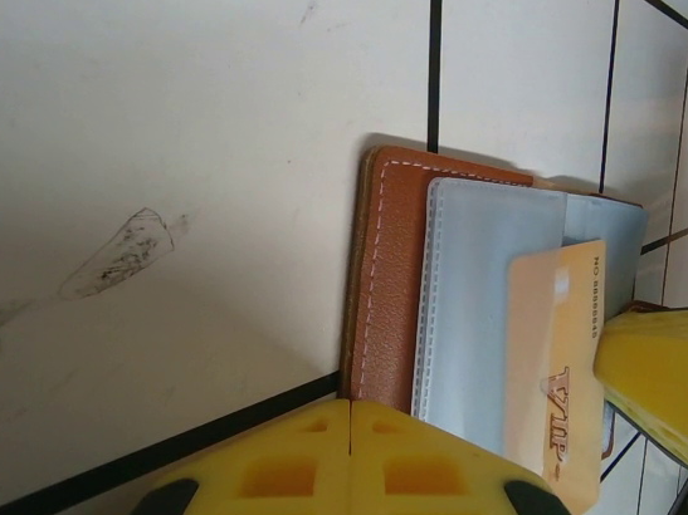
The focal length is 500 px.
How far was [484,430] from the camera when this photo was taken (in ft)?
0.378

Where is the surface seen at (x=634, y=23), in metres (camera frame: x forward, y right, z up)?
(0.175, 0.105, 0.084)

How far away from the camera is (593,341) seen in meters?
0.154

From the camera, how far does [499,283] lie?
0.112 m

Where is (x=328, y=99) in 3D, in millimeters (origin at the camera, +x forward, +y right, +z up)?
(83, -3, 27)

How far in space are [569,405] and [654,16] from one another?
154mm

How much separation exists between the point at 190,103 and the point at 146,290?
26 mm

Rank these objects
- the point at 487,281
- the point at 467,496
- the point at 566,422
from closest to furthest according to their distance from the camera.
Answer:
the point at 467,496 < the point at 487,281 < the point at 566,422

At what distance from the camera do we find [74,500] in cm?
6.4

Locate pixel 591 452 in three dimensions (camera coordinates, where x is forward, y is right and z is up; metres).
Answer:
(0.160, 0.079, -0.063)

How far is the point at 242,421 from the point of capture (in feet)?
0.265

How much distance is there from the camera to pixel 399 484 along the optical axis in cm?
7.2

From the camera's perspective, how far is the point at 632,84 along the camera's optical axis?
0.596 ft

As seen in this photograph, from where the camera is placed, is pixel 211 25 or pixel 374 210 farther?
pixel 374 210

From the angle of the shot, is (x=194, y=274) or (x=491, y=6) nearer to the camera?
(x=194, y=274)

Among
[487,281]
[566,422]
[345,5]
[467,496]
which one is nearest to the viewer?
[467,496]

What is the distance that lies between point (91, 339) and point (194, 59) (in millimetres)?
39

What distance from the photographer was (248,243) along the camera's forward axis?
0.076 m

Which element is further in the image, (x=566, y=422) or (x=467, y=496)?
(x=566, y=422)

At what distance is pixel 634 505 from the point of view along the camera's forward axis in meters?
0.271

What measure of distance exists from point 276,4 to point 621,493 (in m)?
0.278
